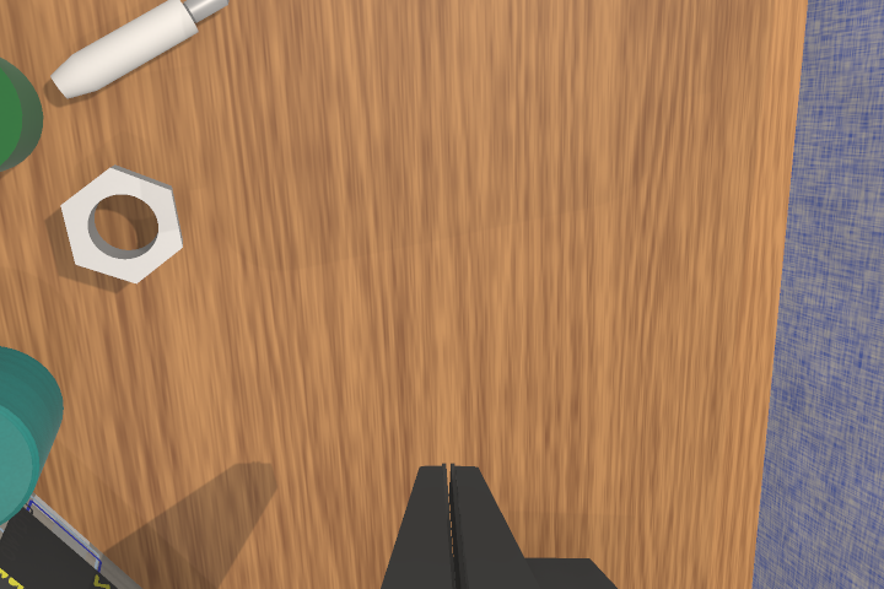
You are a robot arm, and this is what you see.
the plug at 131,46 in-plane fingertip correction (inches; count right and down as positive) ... (-2.9, -3.0)
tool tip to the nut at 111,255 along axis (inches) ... 1.9
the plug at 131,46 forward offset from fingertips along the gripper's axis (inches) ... 2.6
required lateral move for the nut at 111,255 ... left
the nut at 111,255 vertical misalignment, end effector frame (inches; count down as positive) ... -1.2
